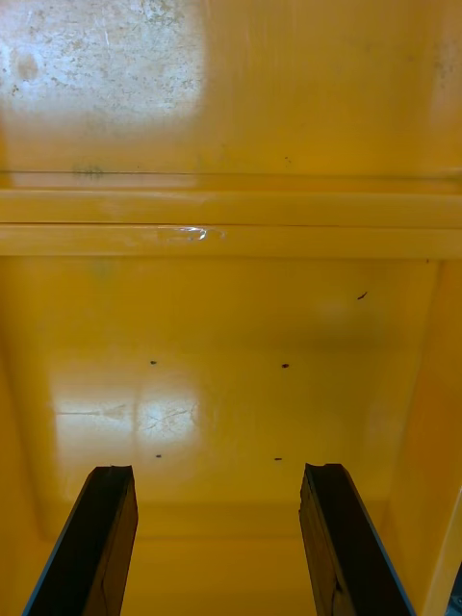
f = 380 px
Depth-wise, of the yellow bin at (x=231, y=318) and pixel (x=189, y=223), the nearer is pixel (x=189, y=223).
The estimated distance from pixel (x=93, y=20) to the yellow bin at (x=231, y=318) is 18.7 centimetres.
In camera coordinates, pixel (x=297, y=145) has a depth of 22.2 centimetres.
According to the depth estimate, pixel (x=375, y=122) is 21.8 centimetres from the camera.
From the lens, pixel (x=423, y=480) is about 27.2 centimetres away.
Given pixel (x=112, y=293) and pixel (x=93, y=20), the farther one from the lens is pixel (x=112, y=293).
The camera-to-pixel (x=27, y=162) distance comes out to 22.3 centimetres.
